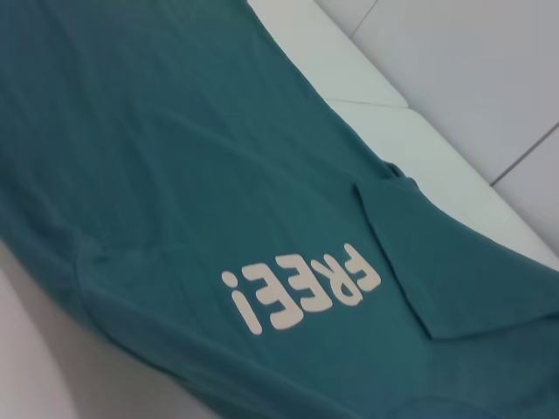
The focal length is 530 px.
camera range to the surface at column 485, row 172:
90.0 cm
the surface at column 418, row 124 z distance from camera:
90.1 cm
camera-to-surface at column 527, row 109 distance:
84.6 cm
foreground pick, the surface at column 19, row 19 vs the surface at column 77, row 378:
the surface at column 77, row 378
the surface at column 65, row 25 depth from viewpoint:
47.1 cm
